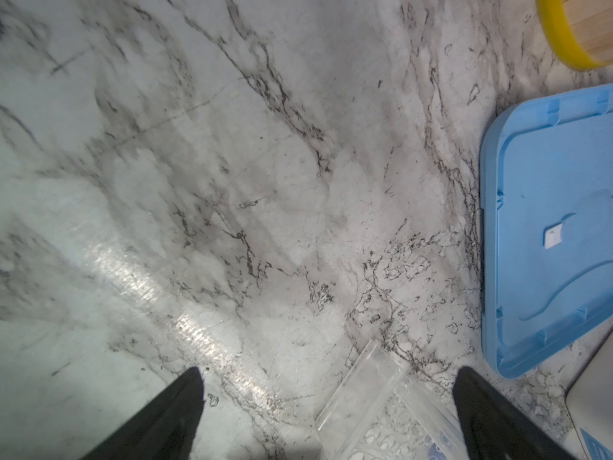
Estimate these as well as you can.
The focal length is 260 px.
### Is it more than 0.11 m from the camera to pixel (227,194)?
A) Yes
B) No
A)

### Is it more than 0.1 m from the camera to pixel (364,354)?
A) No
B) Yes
B)

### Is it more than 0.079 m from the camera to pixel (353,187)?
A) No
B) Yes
B)

